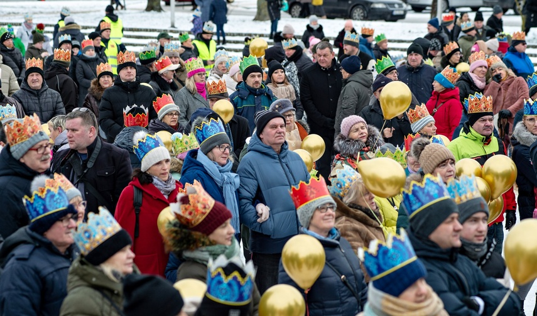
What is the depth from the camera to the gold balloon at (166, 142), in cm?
1503.1
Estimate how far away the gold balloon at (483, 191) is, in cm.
1187.5
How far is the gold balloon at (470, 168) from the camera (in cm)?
1255.5
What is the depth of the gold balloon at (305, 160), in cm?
1448.4
